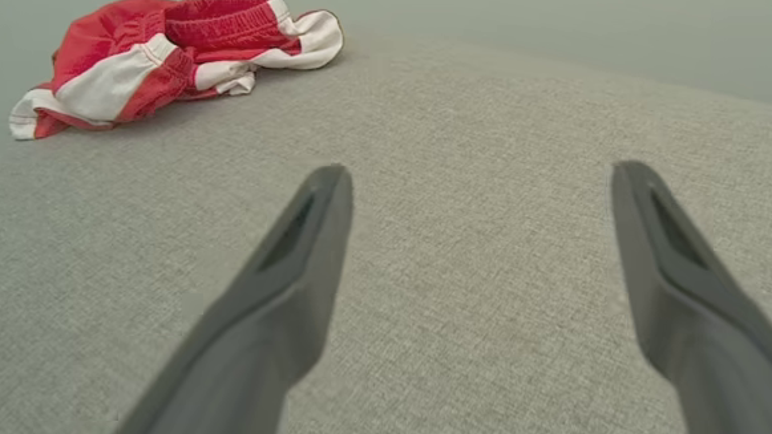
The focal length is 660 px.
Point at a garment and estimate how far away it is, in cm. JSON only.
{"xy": [154, 52], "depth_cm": 41.8}
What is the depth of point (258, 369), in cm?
7.2
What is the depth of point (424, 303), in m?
0.27
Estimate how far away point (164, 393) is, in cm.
6.6
